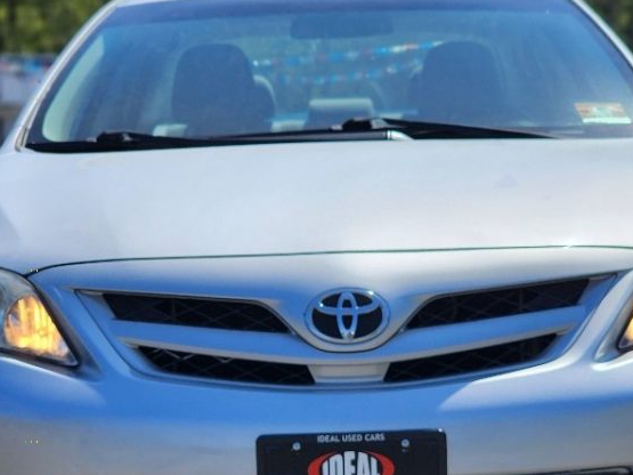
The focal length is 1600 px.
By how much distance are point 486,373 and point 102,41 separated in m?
2.03

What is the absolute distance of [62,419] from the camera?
2.95 m

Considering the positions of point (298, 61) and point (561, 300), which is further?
point (298, 61)

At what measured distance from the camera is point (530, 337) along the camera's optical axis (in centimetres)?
299

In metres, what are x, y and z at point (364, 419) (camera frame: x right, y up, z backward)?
(0.09, -0.33, -2.87)

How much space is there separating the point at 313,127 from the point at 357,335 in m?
1.21

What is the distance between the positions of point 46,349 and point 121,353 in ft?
0.54

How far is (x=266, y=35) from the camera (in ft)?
14.7

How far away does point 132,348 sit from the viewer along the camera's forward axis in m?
3.03

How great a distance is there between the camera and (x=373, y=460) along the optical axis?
9.43 ft

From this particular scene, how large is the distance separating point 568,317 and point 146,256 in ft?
2.70

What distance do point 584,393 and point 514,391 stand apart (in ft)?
0.42

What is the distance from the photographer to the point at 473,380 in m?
2.92

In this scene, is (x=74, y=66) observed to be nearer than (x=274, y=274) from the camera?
No

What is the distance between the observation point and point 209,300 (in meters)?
3.04

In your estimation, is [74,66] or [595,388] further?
[74,66]

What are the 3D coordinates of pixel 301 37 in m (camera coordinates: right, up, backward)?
(-0.04, 0.56, -4.51)

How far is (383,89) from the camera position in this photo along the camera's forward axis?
434cm

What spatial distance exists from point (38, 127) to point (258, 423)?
1.54 metres

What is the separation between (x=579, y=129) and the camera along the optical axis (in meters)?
3.95

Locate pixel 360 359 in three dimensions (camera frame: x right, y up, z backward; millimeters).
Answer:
(82, -223, -2939)
